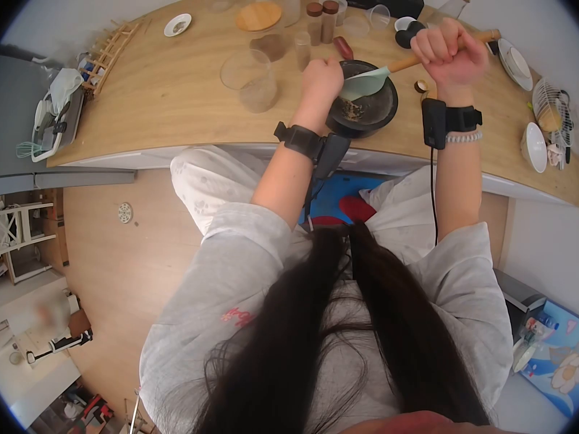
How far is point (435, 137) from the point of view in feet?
0.78

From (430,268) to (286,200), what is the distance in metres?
0.24

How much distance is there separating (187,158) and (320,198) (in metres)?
0.69

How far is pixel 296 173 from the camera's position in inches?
11.99

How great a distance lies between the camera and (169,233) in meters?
1.53

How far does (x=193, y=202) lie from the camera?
0.43m

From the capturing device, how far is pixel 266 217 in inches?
11.81

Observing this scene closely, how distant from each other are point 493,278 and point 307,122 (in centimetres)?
33.1

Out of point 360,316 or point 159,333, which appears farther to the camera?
point 360,316

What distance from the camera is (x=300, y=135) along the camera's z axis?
0.29 m

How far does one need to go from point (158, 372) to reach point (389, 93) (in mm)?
488

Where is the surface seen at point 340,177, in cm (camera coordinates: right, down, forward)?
(23.5, -18.4, 100.4)

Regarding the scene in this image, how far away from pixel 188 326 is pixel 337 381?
0.474 ft

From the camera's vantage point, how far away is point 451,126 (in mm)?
224

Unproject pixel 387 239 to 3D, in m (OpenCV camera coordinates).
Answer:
(0.218, 0.050, 0.464)

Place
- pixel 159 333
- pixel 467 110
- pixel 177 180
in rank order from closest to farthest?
pixel 159 333 < pixel 467 110 < pixel 177 180

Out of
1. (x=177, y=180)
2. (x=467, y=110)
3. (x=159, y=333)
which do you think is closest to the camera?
(x=159, y=333)

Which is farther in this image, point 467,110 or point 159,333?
point 467,110

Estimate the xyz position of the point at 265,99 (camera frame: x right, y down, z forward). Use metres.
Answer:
(-0.047, -0.231, 0.394)

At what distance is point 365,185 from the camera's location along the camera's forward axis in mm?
1046

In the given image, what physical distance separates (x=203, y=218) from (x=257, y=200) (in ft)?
0.59

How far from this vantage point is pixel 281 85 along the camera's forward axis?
1.331 feet
